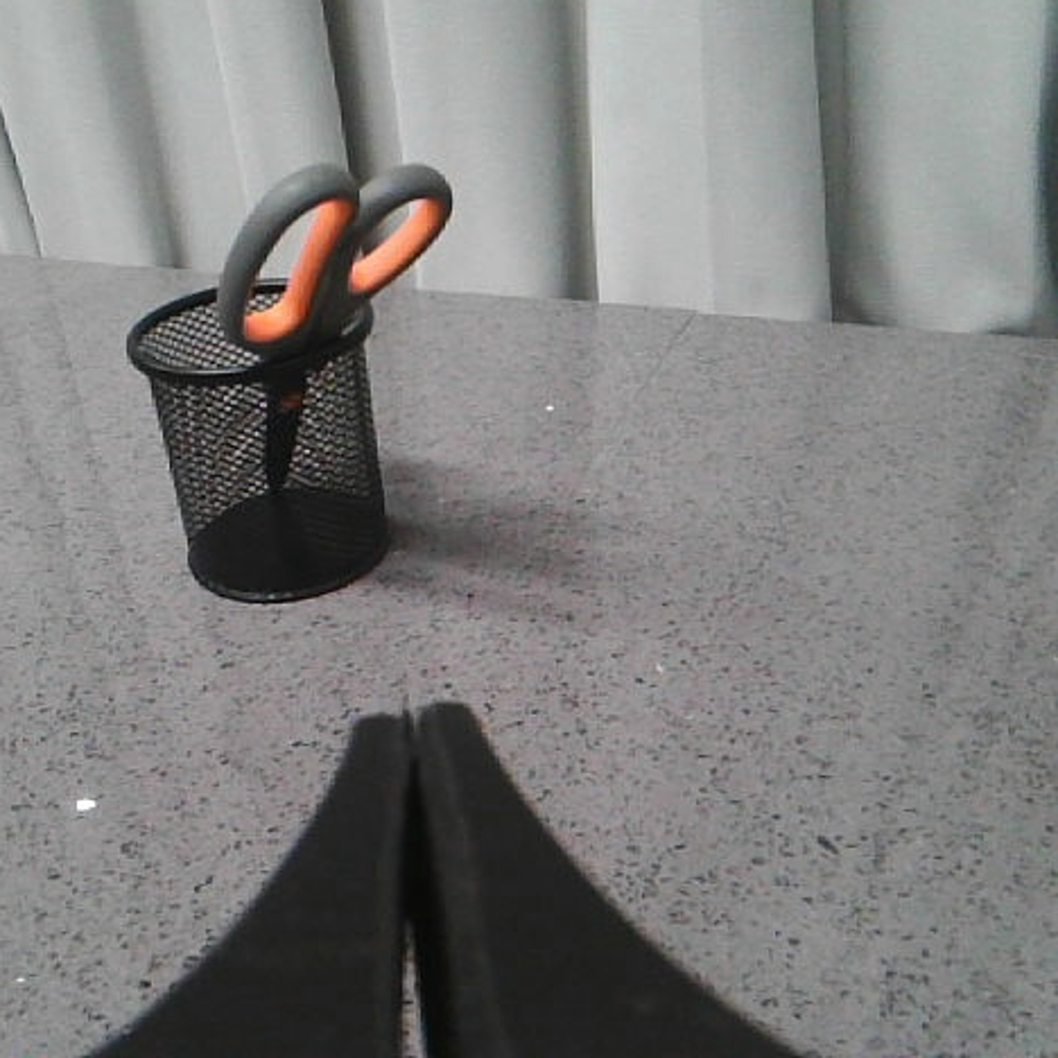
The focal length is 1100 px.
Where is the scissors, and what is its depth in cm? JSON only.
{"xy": [335, 279], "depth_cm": 34.4}
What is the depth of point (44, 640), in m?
0.408
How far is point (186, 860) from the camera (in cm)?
31.2
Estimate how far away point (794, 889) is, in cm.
28.4
